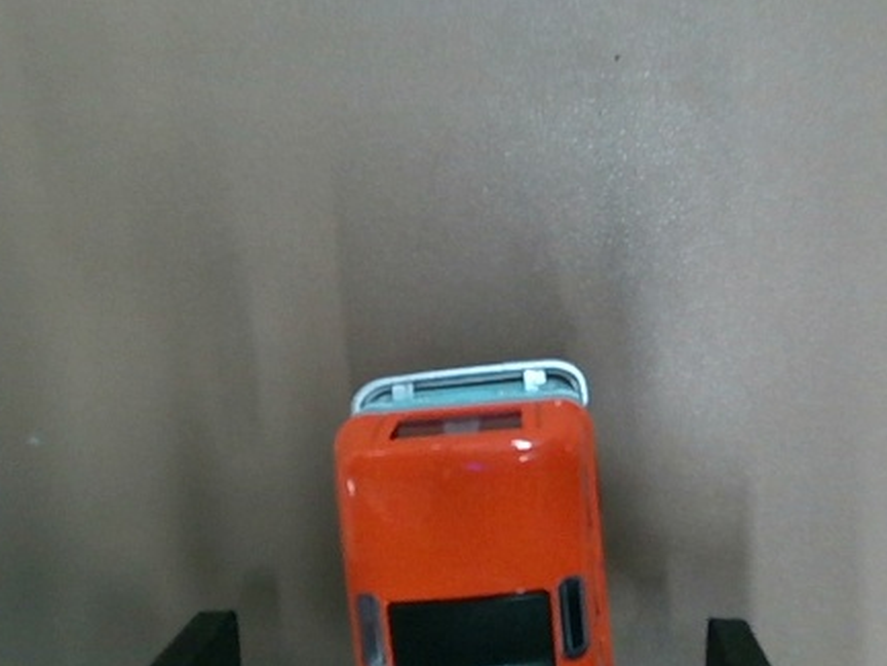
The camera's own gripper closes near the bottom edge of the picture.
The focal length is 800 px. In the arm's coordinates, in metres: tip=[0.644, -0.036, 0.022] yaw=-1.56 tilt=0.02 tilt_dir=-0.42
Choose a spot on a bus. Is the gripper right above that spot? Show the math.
Bus: at (481, 623)
Where the gripper would land: (480, 638)
Offset right in the image ≈ 0.002 m
Offset up in the image ≈ 0.015 m
Image right, in the arm's axes = (cos(yaw), sin(yaw)) = (cos(-1.56), sin(-1.56)) = (0.011, -1.000)
Image up, in the arm's axes = (-sin(yaw), cos(yaw)) = (1.000, 0.011)
Move = offset right * image right + offset up * image up = 0.002 * (0.011, -1.000) + 0.015 * (1.000, 0.011) = (0.015, -0.002) m
Goal = tip + move = (0.644, -0.036) + (0.015, -0.002) = (0.659, -0.038) m
Distance to move = sqrt(0.015^2 + (-0.002)^2) = 0.015 m
Lined up (within 0.02 m)? 0.015 < 0.02, so yes
